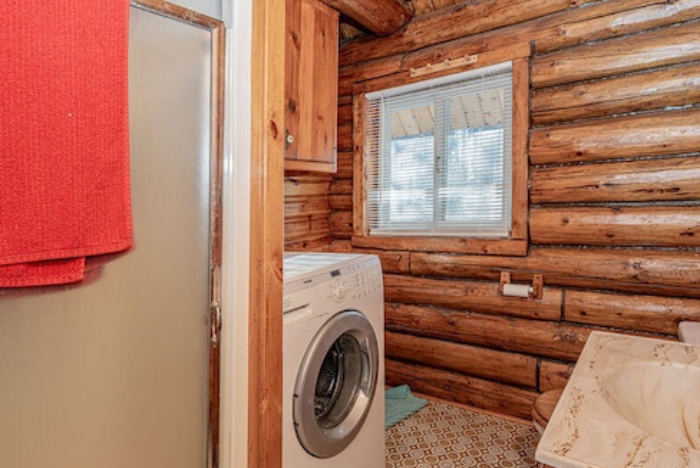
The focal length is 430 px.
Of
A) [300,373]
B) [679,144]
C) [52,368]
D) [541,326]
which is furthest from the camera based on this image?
[541,326]

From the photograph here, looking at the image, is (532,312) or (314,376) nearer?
(314,376)

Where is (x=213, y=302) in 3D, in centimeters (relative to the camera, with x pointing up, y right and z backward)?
(-18, -37, -117)

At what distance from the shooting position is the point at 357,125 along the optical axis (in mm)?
2989

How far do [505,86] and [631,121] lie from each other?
675 mm

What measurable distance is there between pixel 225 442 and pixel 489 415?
1883mm

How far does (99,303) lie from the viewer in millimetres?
969

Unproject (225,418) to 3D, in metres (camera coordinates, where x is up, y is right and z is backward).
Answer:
(-0.51, -0.35, -1.22)

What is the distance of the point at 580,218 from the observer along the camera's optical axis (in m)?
2.30

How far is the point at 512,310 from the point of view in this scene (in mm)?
2525

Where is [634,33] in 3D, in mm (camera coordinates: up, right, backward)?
(994, 1406, -2121)

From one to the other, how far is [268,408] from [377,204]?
6.32 feet

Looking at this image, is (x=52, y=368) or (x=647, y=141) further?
(x=647, y=141)

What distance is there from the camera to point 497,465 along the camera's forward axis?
2.17 m

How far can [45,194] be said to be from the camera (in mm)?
844

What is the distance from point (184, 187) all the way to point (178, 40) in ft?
1.23

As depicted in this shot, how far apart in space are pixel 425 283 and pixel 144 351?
201cm

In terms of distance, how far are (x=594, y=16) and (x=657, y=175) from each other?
0.87 metres

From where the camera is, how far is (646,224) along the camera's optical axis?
2146mm

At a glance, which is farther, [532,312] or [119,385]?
[532,312]

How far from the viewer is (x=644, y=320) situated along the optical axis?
220cm

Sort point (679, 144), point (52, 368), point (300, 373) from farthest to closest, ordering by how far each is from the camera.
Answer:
1. point (679, 144)
2. point (300, 373)
3. point (52, 368)

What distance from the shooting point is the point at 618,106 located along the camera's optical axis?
2.16 meters
